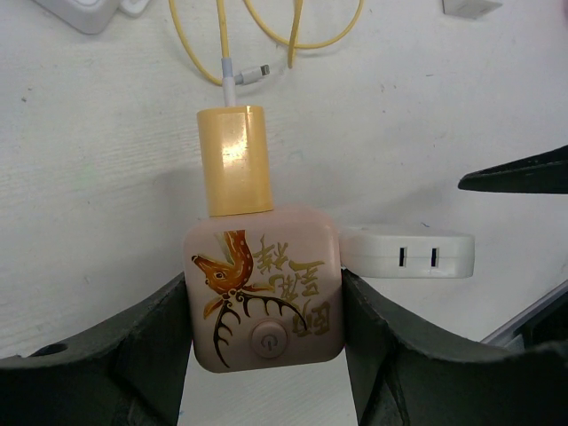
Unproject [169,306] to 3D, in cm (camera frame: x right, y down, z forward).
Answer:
(-3.7, 2.8, 10.7)

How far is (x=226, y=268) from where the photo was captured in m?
0.120

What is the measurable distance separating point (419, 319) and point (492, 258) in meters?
0.330

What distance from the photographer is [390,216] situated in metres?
0.300

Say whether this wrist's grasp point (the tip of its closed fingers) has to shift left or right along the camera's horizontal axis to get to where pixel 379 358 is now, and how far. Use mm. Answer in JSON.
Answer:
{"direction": "right", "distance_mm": 31}

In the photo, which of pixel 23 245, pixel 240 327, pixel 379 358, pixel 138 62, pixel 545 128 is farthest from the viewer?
pixel 545 128

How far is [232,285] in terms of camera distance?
120 millimetres

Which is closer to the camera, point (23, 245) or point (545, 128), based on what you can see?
point (23, 245)

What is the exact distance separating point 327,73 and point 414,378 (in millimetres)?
253

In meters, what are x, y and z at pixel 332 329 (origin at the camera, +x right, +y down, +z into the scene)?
(0.015, 0.040, 0.123)

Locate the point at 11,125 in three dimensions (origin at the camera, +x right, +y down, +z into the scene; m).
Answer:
(-0.148, -0.048, 0.181)

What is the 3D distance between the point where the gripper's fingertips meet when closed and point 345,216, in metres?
0.143

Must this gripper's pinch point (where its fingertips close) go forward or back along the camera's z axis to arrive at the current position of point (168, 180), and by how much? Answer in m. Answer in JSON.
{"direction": "forward", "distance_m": 0.069}

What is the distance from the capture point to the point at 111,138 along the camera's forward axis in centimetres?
20.3

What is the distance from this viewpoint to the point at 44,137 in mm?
188

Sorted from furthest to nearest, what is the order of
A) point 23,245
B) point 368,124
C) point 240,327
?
point 368,124, point 23,245, point 240,327

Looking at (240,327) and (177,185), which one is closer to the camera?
(240,327)

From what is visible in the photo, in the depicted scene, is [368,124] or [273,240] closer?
[273,240]

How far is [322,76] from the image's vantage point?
0.270 metres

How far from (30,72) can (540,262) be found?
51.0 centimetres

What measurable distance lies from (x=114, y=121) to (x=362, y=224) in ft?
0.637

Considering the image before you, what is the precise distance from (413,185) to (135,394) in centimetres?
28.4

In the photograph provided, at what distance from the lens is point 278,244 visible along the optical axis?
121 millimetres

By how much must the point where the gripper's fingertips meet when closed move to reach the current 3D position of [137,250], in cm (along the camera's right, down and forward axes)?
(-8.4, -0.3, 6.0)

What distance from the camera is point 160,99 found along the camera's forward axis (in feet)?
0.707

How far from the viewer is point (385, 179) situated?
0.298 metres
